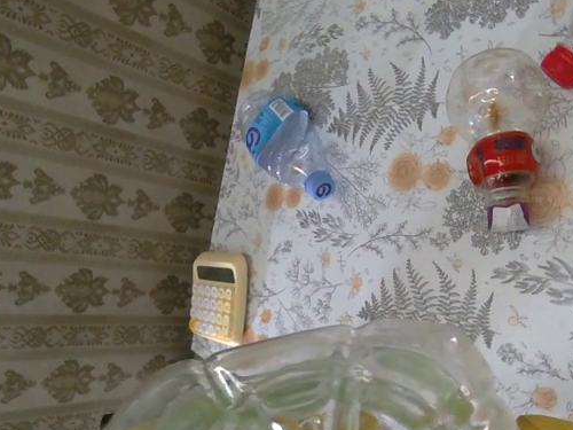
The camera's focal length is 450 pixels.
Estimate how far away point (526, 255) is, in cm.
37.7
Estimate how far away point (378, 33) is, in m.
0.509
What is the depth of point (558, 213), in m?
0.362
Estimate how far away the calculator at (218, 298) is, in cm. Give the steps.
Physical size: about 13.2 cm
Opposite edges: (216, 342), (222, 252)
Apparent size = sqrt((222 - 216)^2 + (342 - 252)^2) = 90 px
Depth = focal length * physical size / apparent size = 450 * 13.2 / 90 = 66.0 cm
